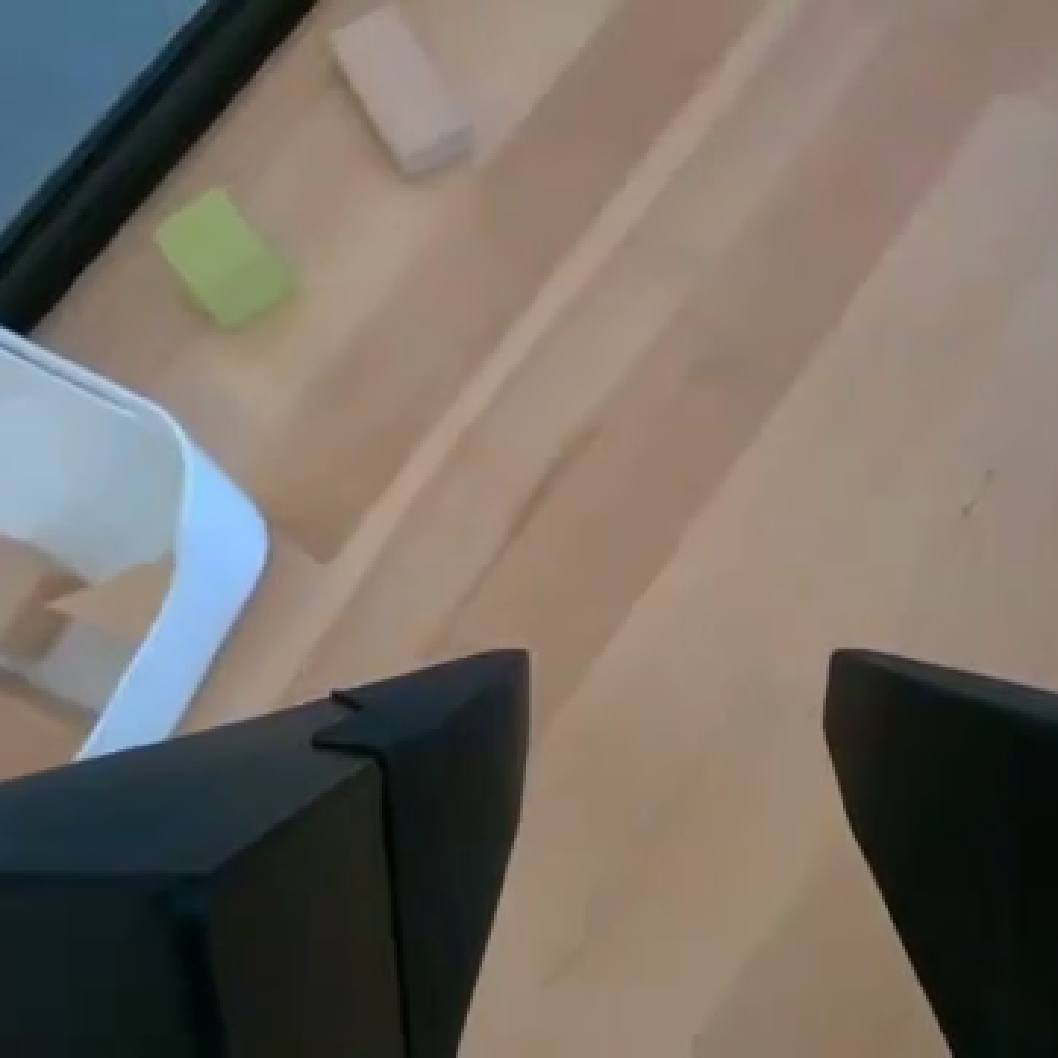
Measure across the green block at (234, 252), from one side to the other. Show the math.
Real size ≈ 3.0 cm
Edges: (192, 290), (258, 232)
Size in the image = √((258 - 192)² + (290 - 232)²) = 88 px
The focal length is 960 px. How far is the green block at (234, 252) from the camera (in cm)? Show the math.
Distance from the camera = focal length × real size / size in the image = 960 × 3.0 / 88 = 32.7 cm
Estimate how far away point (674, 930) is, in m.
0.297
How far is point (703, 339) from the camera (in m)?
0.340
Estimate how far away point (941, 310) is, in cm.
34.0
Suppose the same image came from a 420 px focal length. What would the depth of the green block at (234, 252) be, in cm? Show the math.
Distance from the camera = focal length × real size / size in the image = 420 × 3.0 / 88 = 14.3 cm
